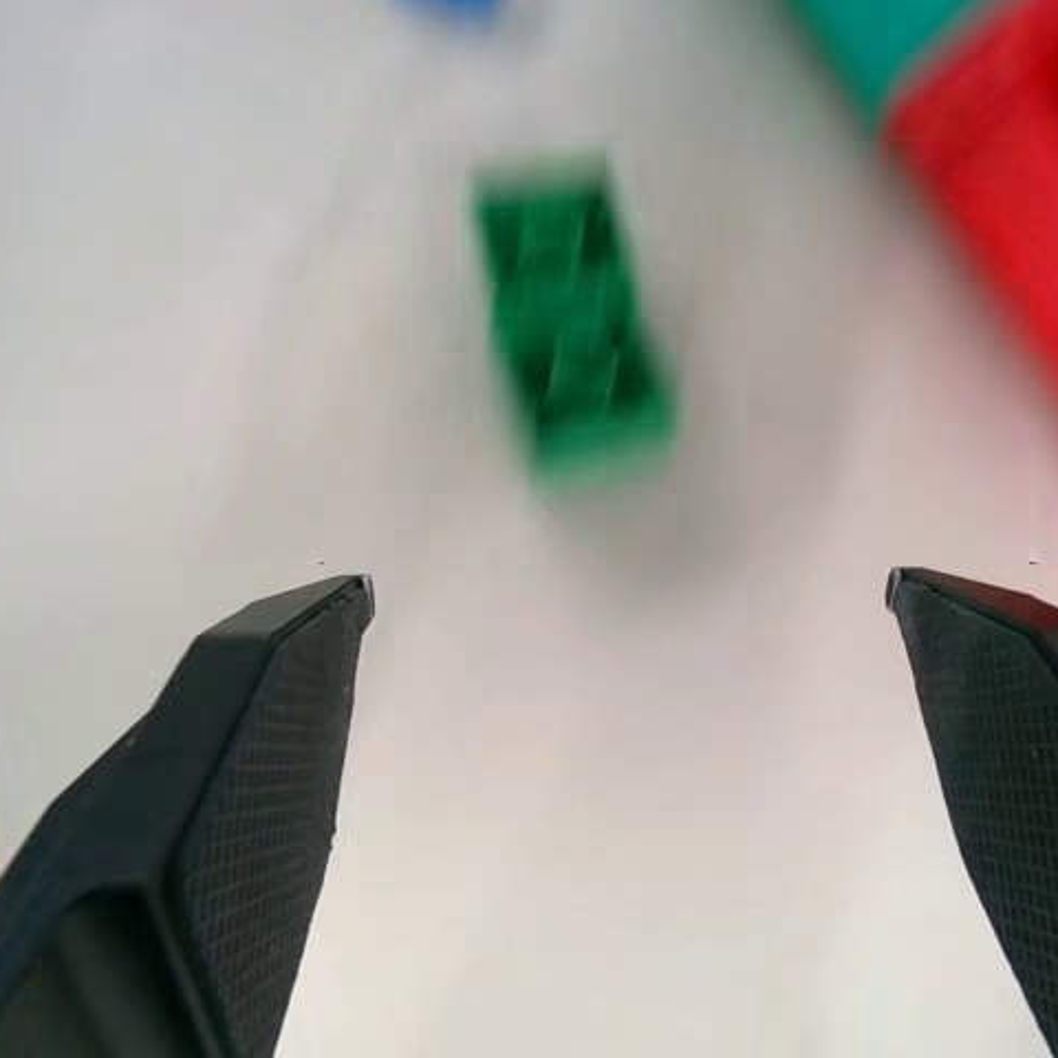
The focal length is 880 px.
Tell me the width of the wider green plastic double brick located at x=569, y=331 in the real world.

Roughly 3.2 centimeters.

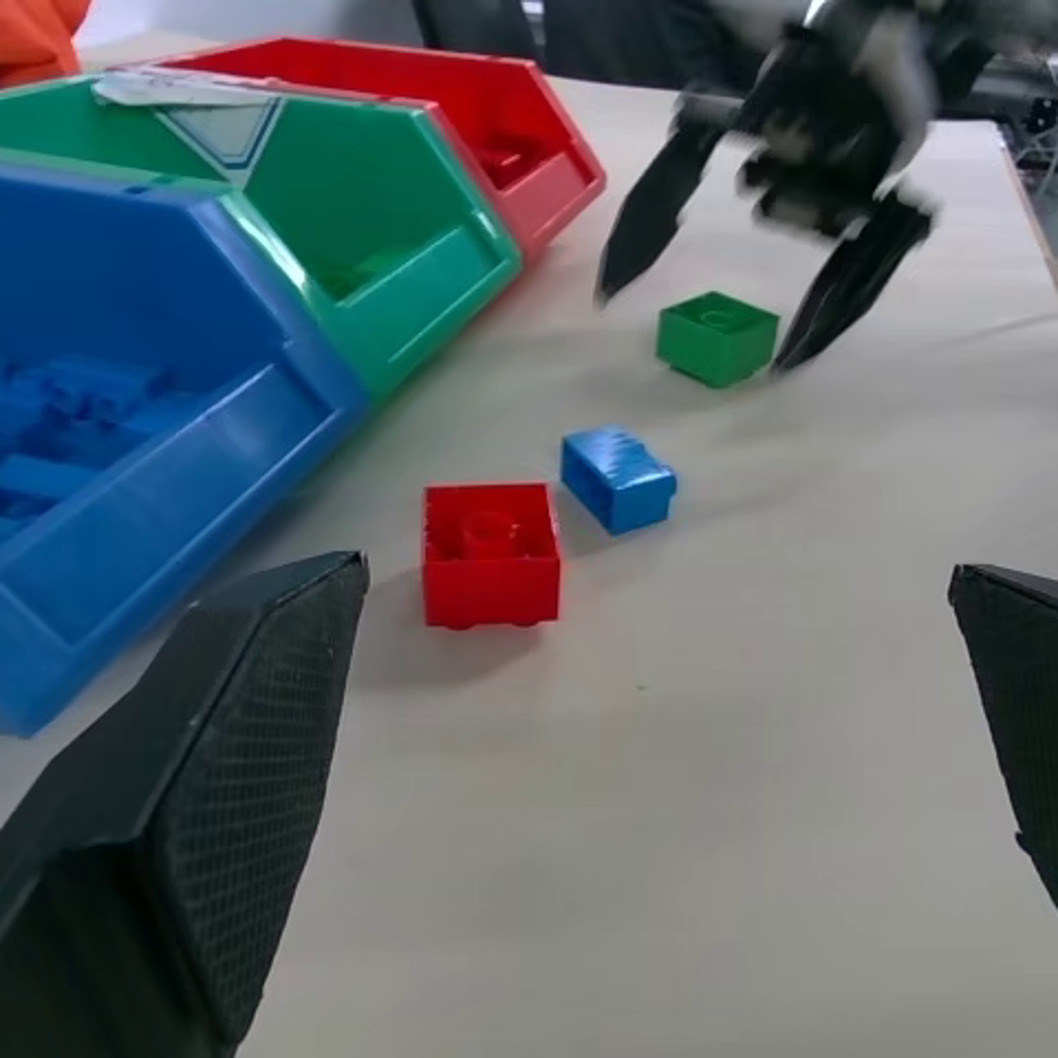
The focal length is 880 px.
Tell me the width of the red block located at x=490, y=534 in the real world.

Roughly 3.0 centimeters.

